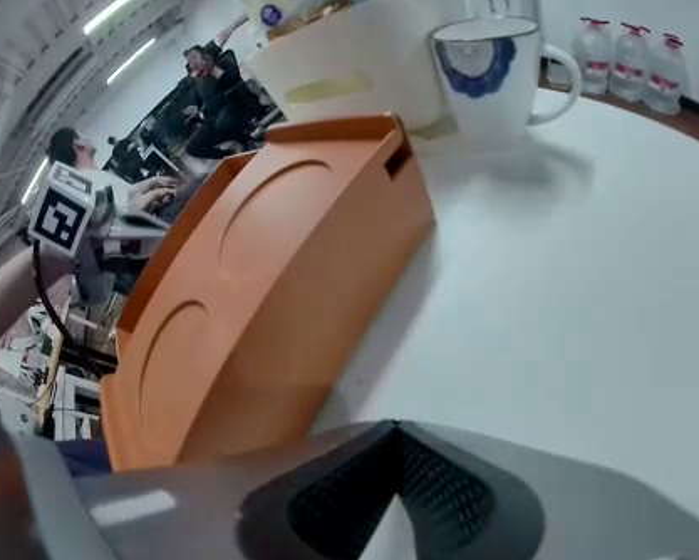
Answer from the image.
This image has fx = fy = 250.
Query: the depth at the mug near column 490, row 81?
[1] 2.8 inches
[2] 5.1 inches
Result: 2
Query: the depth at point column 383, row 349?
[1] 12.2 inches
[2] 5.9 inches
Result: 2
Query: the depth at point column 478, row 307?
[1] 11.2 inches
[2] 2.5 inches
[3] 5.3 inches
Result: 3
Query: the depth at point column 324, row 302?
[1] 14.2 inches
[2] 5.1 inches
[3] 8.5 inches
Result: 2
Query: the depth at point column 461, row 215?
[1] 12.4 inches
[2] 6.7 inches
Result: 2
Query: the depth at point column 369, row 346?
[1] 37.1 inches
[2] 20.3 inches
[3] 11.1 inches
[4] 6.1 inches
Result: 4
